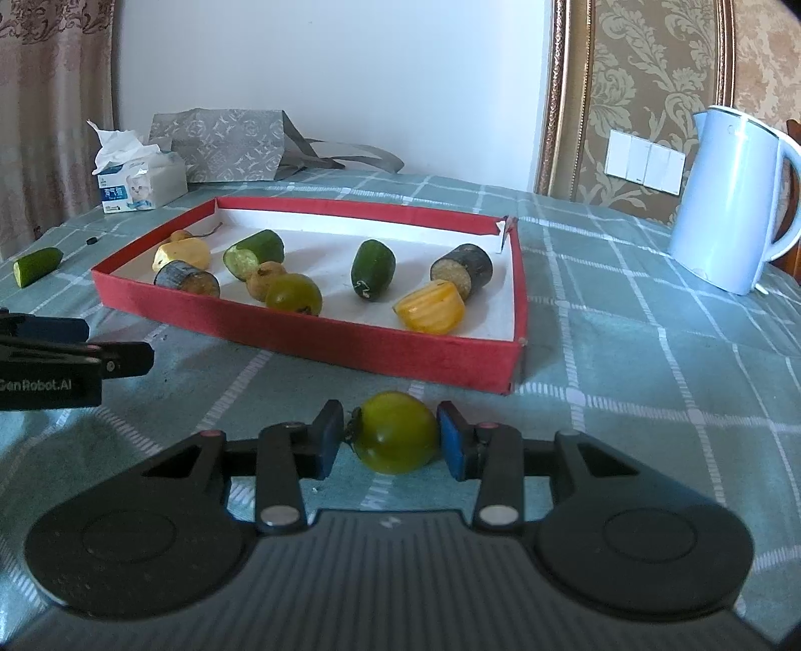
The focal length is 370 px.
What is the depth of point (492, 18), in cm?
55.3
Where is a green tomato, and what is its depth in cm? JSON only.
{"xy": [396, 439], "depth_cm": 12.1}
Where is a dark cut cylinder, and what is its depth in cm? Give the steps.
Pixel: (468, 265)
Edge pixels: (448, 253), (477, 290)
Size in the image = √((477 − 448)² + (290 − 253)²) = 47 px
Actual size ≈ 3.2 cm
Distance = focal length × actual size ÷ size in the image = 370 × 3.2 ÷ 47 = 25.2 cm
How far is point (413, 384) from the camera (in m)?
0.197
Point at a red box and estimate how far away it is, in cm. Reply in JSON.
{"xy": [485, 364], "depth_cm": 18.0}
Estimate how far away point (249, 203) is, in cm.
37.0
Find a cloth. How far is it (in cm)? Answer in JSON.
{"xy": [680, 371], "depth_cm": 20.5}
